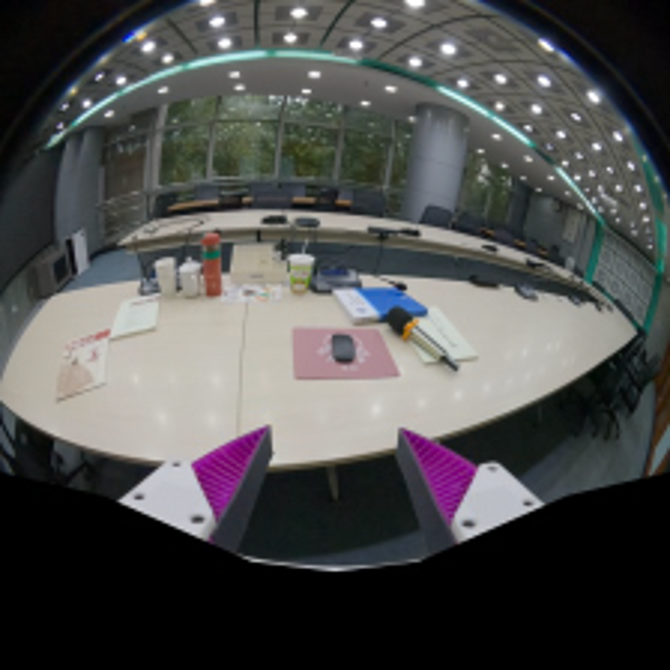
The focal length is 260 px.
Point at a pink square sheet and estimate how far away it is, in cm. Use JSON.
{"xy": [312, 360], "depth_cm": 64.7}
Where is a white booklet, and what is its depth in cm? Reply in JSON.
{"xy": [136, 315], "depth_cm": 68.3}
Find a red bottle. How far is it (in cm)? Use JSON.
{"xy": [210, 243], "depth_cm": 75.3}
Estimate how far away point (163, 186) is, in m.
3.73
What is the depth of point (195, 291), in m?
0.82
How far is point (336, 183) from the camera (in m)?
5.13
